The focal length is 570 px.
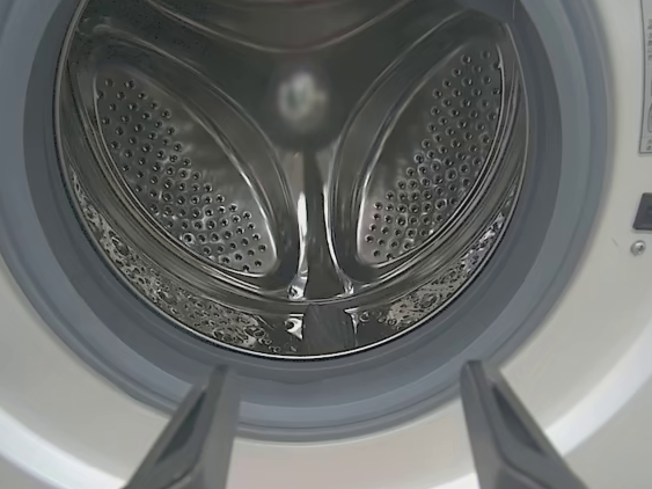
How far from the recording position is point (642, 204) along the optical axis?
306mm

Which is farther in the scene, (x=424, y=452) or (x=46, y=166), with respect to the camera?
(x=424, y=452)

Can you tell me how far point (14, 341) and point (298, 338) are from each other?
184 millimetres

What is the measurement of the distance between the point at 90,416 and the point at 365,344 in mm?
184

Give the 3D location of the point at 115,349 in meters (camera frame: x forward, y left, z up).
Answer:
(0.328, 0.123, -0.062)

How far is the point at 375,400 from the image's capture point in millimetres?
351

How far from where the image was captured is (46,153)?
1.016ft

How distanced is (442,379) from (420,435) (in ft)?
0.153

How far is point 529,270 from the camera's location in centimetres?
31.9

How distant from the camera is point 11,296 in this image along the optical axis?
0.309 meters

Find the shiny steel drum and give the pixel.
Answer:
(293, 139)

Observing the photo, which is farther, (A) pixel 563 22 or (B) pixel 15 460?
(B) pixel 15 460

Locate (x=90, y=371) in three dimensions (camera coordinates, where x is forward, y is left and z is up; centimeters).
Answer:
(33.1, 13.9, -7.6)

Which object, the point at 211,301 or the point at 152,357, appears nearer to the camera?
the point at 152,357

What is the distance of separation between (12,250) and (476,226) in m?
0.273

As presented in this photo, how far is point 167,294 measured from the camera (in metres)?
0.409

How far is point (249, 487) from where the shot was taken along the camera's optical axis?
0.371 metres

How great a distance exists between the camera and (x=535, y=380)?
1.153 ft

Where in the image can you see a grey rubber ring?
[14, 223]
